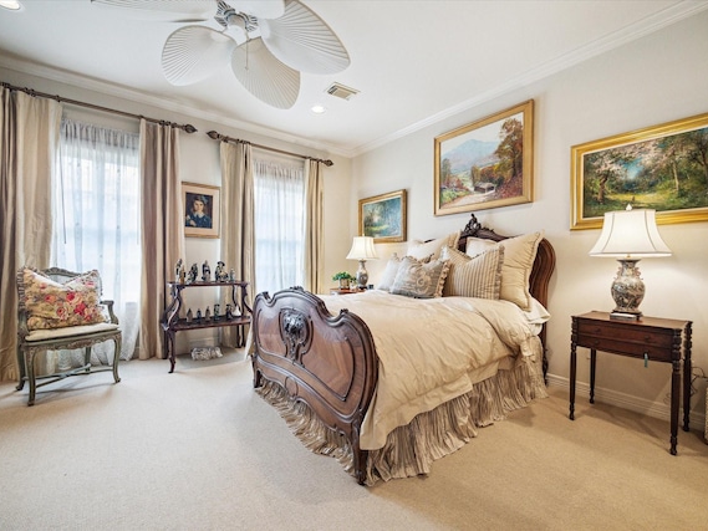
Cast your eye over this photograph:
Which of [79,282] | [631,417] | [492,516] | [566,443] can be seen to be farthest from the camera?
[79,282]

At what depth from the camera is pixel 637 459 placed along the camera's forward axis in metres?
1.79

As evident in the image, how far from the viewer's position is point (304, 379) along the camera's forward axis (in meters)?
2.03

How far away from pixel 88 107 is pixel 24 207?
45.9 inches

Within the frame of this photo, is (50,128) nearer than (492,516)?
No

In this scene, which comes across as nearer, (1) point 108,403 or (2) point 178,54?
(2) point 178,54

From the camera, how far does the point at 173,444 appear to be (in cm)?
184

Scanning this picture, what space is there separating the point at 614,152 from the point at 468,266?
1.39 metres

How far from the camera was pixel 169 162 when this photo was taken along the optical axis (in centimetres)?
349

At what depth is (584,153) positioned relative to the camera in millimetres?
2642

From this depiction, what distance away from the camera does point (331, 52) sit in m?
1.83

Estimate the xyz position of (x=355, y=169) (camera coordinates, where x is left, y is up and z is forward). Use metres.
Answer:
(-0.01, 1.58, 5.16)

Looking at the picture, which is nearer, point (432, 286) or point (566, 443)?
point (566, 443)

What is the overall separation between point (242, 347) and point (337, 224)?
2.36 m

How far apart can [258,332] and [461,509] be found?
187cm

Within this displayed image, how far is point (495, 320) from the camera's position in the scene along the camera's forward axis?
2.21 m

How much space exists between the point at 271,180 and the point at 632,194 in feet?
12.7

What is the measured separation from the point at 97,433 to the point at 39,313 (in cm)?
129

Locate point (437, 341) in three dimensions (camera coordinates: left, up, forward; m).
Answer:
(-0.47, -0.44, 1.81)

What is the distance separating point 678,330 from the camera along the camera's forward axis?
72.2 inches

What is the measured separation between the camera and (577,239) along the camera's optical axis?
2.69m

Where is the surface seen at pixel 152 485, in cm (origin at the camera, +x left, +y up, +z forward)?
(99, -108, 150)

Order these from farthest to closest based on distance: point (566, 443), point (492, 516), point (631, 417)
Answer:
1. point (631, 417)
2. point (566, 443)
3. point (492, 516)
